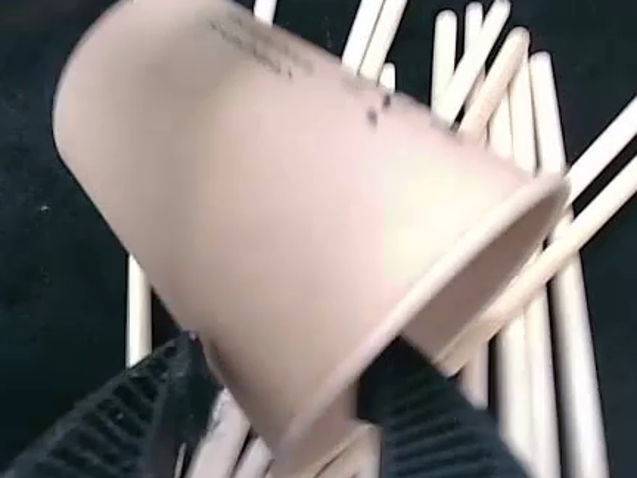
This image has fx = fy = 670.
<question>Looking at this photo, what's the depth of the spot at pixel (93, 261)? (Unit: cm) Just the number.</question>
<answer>17.9</answer>
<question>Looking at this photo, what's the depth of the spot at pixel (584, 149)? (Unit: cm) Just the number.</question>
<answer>18.0</answer>
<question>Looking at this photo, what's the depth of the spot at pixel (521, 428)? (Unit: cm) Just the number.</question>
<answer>16.5</answer>
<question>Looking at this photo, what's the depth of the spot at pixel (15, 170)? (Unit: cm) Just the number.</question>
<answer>18.6</answer>
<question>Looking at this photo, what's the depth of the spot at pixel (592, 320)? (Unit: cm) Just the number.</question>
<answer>17.1</answer>
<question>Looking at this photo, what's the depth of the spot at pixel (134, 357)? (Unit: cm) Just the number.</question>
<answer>17.2</answer>
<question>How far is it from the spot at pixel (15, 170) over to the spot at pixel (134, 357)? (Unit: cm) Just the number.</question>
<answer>6.5</answer>
